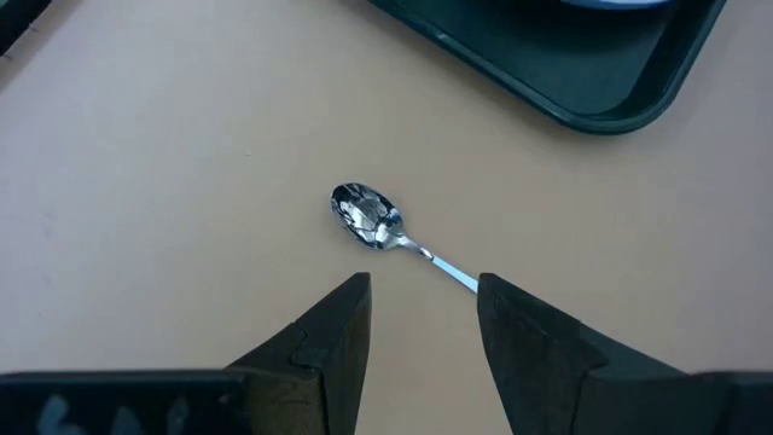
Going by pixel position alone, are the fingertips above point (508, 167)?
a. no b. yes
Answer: a
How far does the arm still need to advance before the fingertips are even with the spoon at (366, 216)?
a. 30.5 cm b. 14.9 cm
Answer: b
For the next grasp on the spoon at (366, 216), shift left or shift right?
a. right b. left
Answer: b
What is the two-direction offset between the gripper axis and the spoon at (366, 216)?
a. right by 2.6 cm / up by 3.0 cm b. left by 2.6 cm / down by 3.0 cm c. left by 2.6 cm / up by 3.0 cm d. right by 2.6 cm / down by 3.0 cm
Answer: b
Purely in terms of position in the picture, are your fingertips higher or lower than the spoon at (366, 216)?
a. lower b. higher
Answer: a
